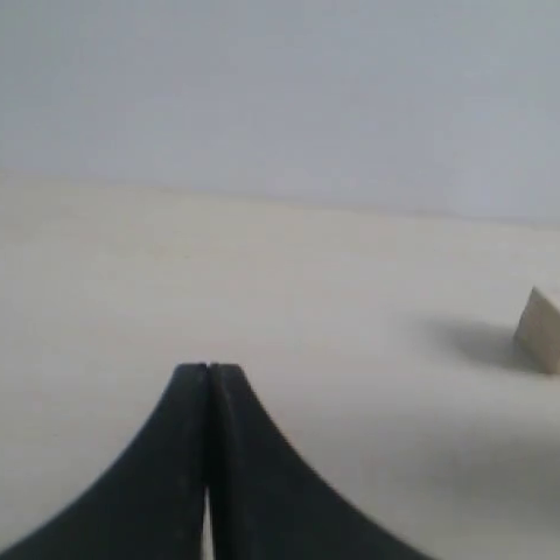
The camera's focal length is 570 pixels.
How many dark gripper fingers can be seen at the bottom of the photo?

Two

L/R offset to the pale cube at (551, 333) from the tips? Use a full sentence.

Relative to the jaws, the side-to-side position of the pale cube at (551, 333) is 10.6 inches right.

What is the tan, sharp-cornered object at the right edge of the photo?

A block, partly out of view

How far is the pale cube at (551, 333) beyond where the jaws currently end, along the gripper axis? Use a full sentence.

Measured along the approach axis, the fingertips are short of the pale cube at (551, 333) by 12.0 inches.

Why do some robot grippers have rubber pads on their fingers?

Rubber pads add friction, so held objects are less likely to slip.

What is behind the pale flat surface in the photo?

A plain, light grey background is behind the pale flat surface.

